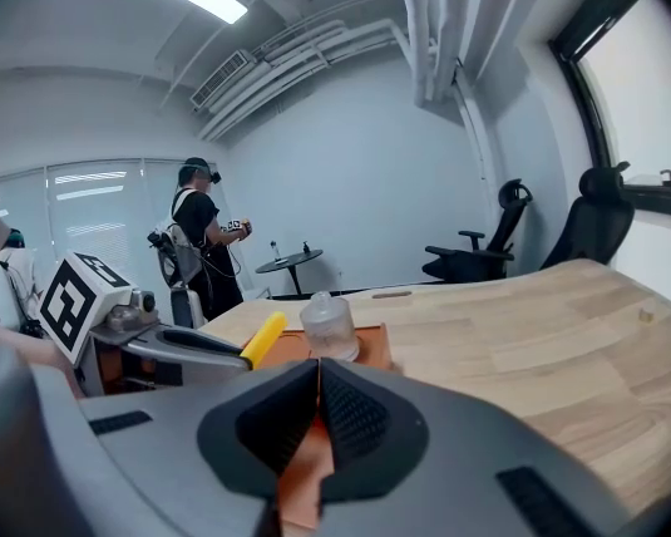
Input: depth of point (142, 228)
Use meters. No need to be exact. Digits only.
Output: 1.4
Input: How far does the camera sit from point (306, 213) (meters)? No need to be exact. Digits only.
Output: 2.3
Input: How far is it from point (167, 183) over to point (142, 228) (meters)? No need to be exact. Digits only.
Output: 0.6
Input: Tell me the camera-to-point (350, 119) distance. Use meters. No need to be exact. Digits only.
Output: 1.8
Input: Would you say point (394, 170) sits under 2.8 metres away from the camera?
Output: Yes
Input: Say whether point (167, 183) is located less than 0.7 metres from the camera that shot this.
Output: No
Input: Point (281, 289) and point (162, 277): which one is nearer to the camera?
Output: point (162, 277)
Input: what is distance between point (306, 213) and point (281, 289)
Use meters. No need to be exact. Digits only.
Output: 1.2
